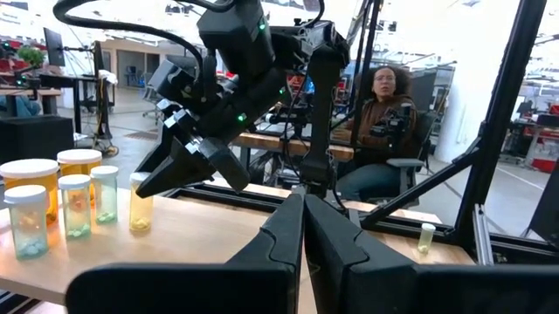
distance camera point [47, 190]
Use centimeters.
About 28.7 cm
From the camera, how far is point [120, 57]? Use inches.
About 197.5 in
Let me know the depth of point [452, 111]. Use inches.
About 182.0 in
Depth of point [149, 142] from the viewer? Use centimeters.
About 437.5 cm
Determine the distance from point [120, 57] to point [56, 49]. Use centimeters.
About 183.5 cm
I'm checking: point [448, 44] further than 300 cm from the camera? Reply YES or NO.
YES
